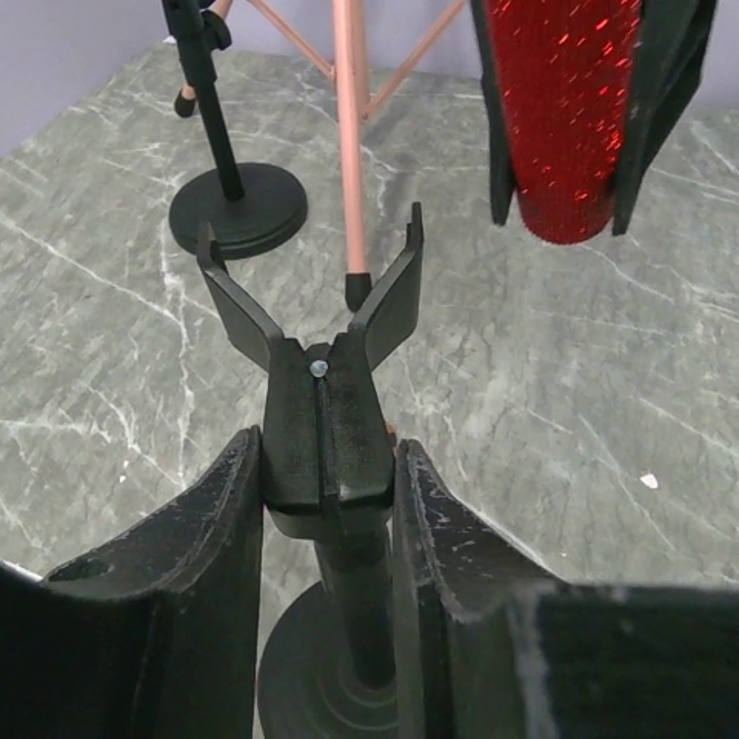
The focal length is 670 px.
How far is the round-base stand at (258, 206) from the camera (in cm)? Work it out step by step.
Actual span ≈ 11.3 cm
Opposite edges: (170, 227), (306, 196)
Span in the image = √((306 - 170)² + (227 - 196)²) = 139 px
Distance from the camera = focal length × actual span / span in the image = 670 × 11.3 / 139 = 54.5 cm
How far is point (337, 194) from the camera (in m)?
0.57
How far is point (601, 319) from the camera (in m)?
0.45
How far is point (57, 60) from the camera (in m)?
0.69
